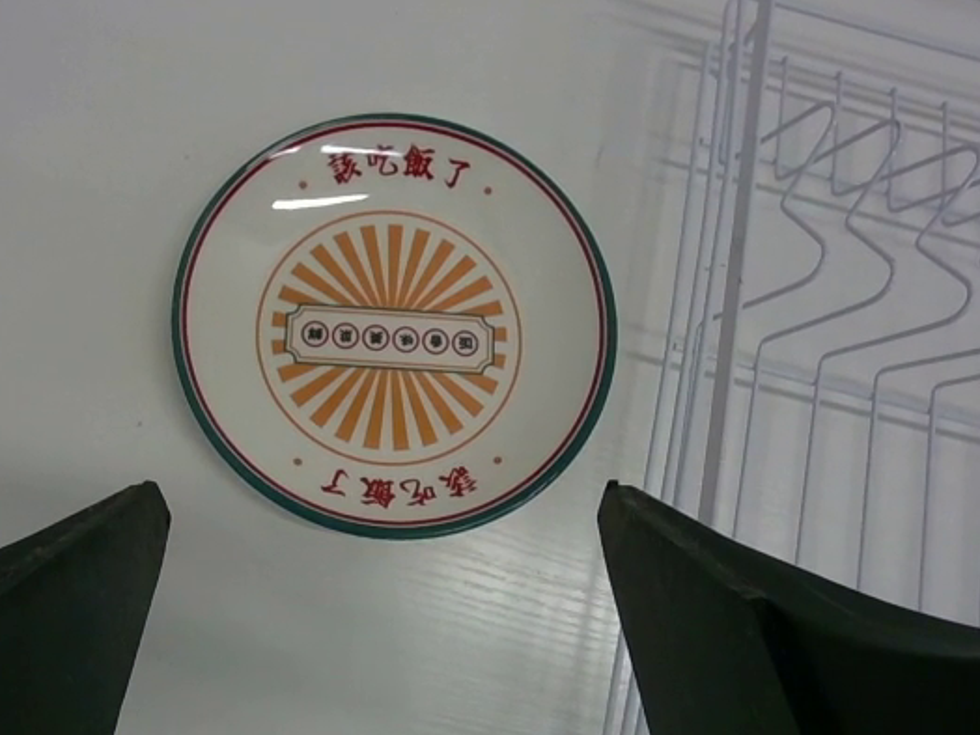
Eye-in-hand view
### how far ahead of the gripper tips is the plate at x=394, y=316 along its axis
Estimated 17.4 cm.

